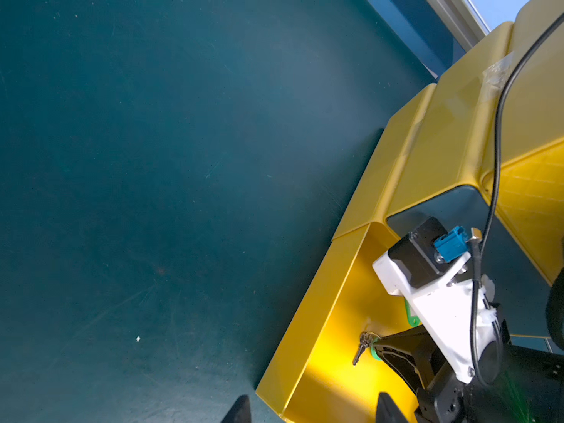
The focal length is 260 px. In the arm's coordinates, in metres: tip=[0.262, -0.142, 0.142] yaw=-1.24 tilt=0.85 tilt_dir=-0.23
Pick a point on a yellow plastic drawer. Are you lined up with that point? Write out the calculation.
Yellow plastic drawer: pixel (320, 393)
Going straight down, the gripper lands at: (228, 346)
Error right in the picture ≈ 0.082 m
Error up in the picture ≈ -0.043 m
Picture right, in the arm's axes = (cos(yaw), sin(yaw)) = (cos(-1.24), sin(-1.24)) = (0.325, -0.946)
Picture up, in the arm's axes = (-sin(yaw), cos(yaw)) = (0.946, 0.325)
Move = error right * picture right + error up * picture up = 0.082 * (0.325, -0.946) + (-0.043) * (0.946, 0.325) = (-0.014, -0.092) m
Target = tip + move = (0.262, -0.142) + (-0.014, -0.092) = (0.248, -0.234) m
Length of the move = sqrt((-0.014)^2 + (-0.092)^2) = 0.093 m
Lined up (within 0.02 m)? 0.093 >= 0.02, so no
